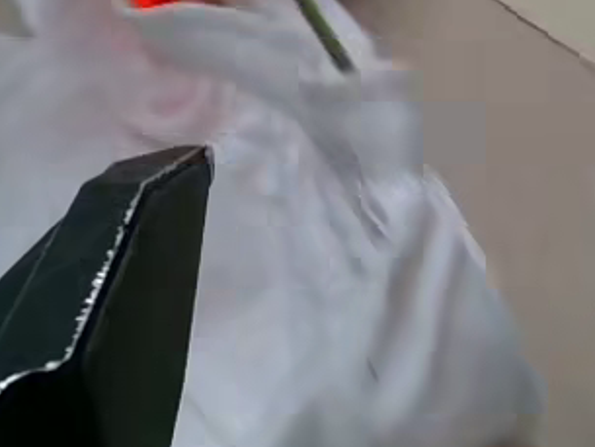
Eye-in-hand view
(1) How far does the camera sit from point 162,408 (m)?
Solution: 0.078m
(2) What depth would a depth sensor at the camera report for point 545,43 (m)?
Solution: 0.346m
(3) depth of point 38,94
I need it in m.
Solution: 0.313m
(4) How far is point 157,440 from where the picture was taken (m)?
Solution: 0.076m
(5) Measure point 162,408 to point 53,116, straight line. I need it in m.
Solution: 0.252m
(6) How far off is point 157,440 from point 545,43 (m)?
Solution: 0.316m
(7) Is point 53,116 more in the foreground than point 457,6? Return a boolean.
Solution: True
